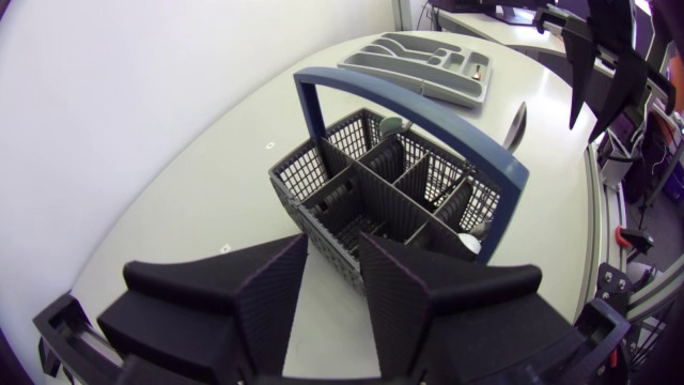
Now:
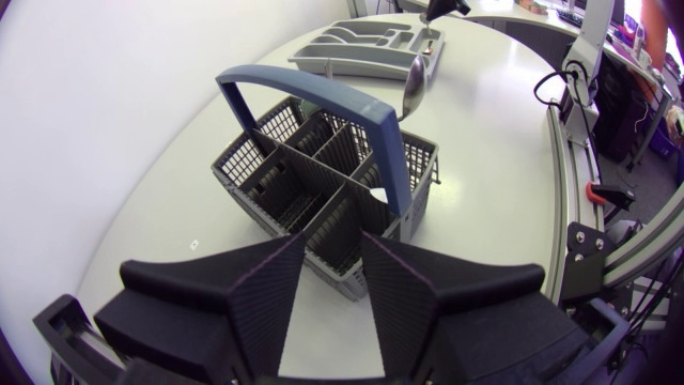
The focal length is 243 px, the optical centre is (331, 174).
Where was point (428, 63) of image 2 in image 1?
[480, 90]
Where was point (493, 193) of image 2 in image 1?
[536, 228]
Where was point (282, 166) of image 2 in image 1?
[350, 185]
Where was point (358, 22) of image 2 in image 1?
[408, 37]
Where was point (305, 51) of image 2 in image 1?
[355, 59]
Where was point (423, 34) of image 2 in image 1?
[472, 58]
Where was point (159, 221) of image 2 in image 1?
[183, 217]
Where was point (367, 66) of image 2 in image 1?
[421, 84]
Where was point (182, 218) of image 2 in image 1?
[211, 218]
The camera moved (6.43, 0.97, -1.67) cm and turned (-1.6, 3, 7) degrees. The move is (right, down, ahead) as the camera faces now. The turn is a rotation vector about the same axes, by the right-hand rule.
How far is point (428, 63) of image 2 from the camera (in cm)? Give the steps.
In image 1: (480, 90)
Lens distortion: too large to triangulate
Depth ≈ 46.8 cm
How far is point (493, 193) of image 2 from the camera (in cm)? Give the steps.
In image 1: (536, 228)
Lens distortion: too large to triangulate
Depth ≈ 28.3 cm
